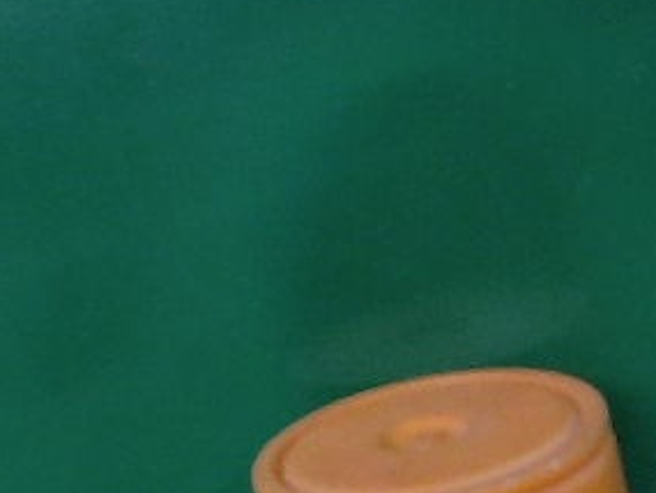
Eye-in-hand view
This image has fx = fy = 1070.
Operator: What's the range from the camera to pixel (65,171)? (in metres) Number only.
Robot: 0.156
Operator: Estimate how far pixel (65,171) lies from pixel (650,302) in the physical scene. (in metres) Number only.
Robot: 0.086
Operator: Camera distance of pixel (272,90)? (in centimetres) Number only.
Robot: 15.1
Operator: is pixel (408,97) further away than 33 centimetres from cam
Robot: no
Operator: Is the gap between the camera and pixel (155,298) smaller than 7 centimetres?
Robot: no
